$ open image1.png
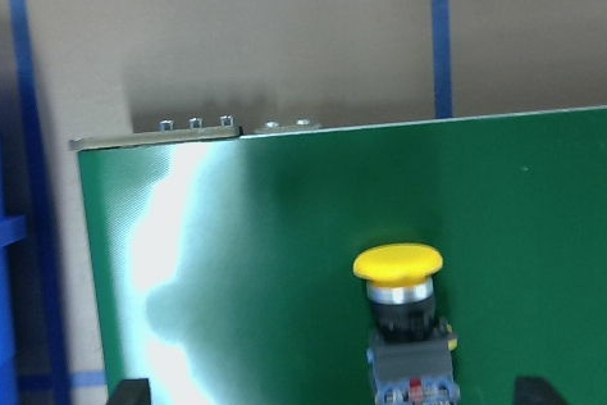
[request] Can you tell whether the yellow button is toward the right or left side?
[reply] right
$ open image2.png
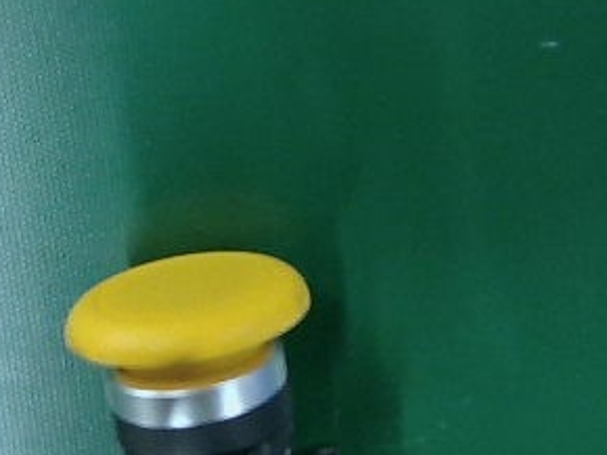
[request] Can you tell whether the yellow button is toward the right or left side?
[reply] left
